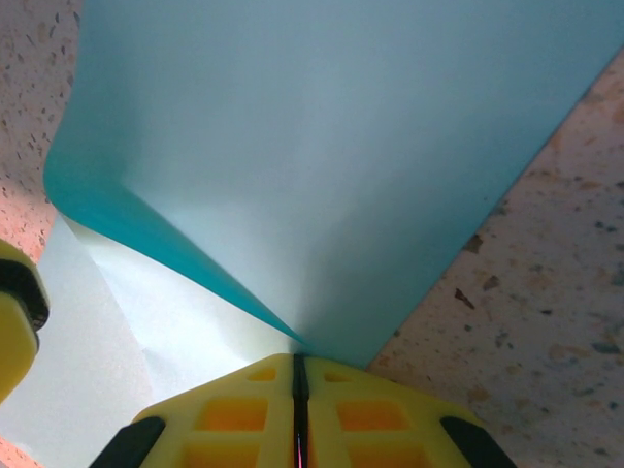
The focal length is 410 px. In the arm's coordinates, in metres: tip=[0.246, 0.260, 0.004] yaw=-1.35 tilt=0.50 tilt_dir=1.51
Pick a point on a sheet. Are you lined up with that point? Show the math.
Sheet: at (325, 148)
Spot straight below the gripper: (301, 374)
Error right in the picture ~ 0.006 m
Error up in the picture ~ 0.052 m
Picture right, in the arm's axes = (cos(yaw), sin(yaw)) = (cos(-1.35), sin(-1.35)) = (0.219, -0.976)
Picture up, in the arm's axes = (-sin(yaw), cos(yaw)) = (0.976, 0.219)
Move = error right * picture right + error up * picture up = 0.006 * (0.219, -0.976) + 0.052 * (0.976, 0.219) = (0.052, 0.006) m
Target = tip + move = (0.246, 0.260) + (0.052, 0.006) = (0.298, 0.266) m
Distance to move = sqrt(0.052**2 + 0.006**2) = 0.052 m
Lined up (within 0.02 m)? 0.052 >= 0.02, so no
